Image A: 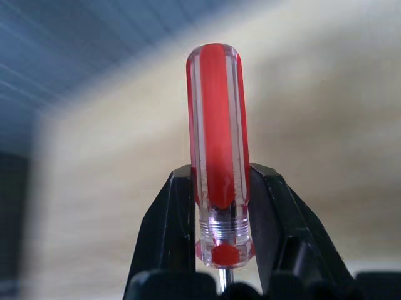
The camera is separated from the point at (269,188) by 3.1 in.
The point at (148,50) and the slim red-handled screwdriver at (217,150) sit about 8.7 in from each other.
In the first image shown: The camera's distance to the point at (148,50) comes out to 10.6 in.
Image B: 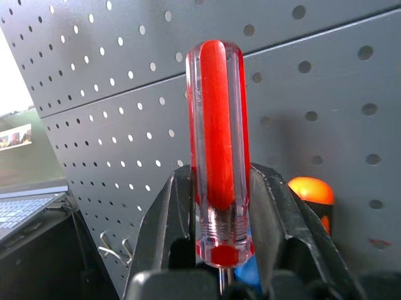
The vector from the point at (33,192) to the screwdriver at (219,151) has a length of 29.8 in.
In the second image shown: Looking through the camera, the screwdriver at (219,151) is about 3.6 in away.
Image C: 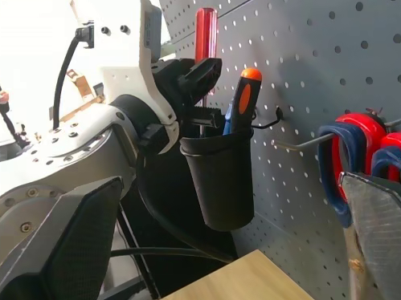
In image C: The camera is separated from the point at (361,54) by 8.1 in.
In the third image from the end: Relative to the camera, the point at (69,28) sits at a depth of 9.4 in.
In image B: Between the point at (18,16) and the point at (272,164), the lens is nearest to the point at (272,164).
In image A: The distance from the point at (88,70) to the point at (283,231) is 11.7 in.
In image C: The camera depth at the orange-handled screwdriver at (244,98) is 11.9 in.
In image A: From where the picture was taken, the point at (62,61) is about 10.8 in away.
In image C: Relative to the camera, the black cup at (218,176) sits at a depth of 12.7 in.
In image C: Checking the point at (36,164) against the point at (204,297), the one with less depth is the point at (36,164).
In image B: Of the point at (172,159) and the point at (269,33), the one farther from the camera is the point at (172,159).
